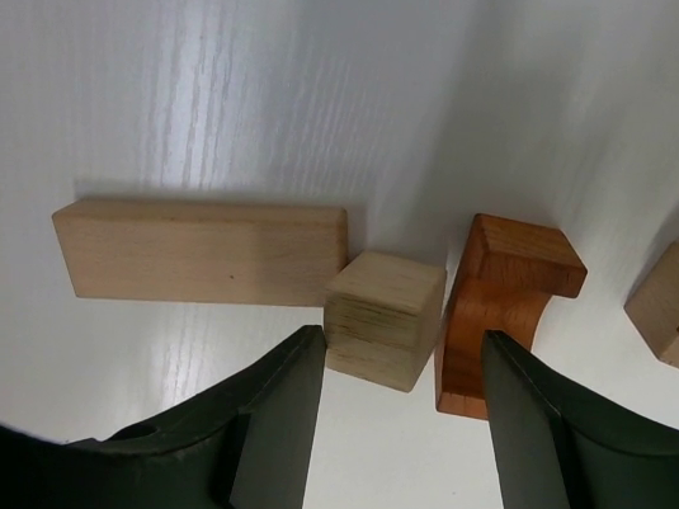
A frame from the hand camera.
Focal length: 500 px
the pale cube at <383, 314> grip opening - 0.038 m
range to the pale cube at <383, 314> - 0.142 m
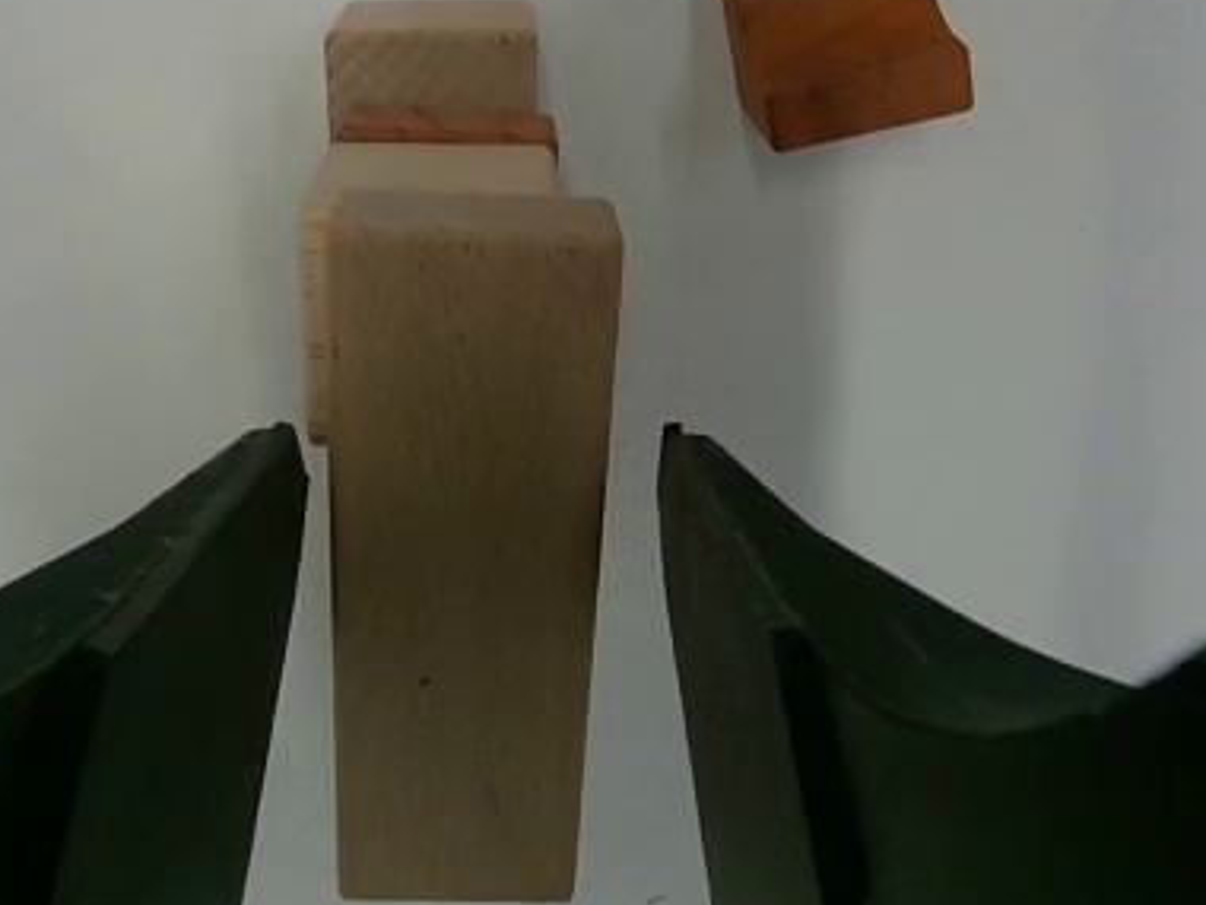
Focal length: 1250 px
the pale tan bar at <474, 566> grip opening - 0.029 m
range to the pale tan bar at <474, 566> - 0.137 m
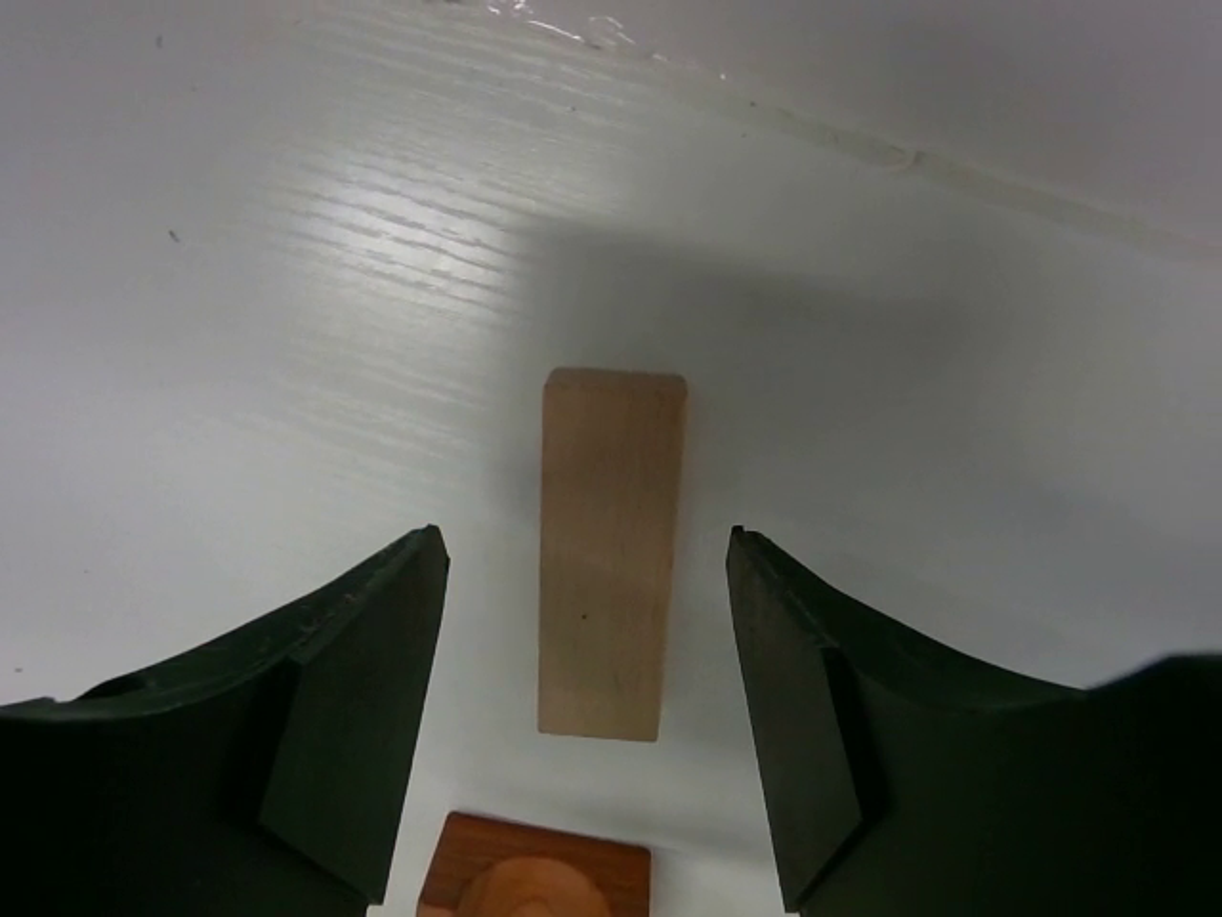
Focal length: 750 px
range to the reddish-brown block at <533, 887> - 0.208 m
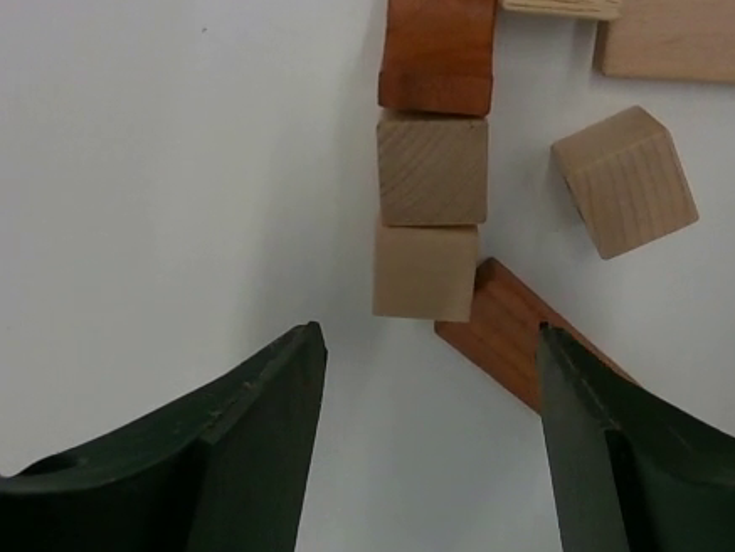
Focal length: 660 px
range to the tilted cube at <626, 182> - 0.182 m
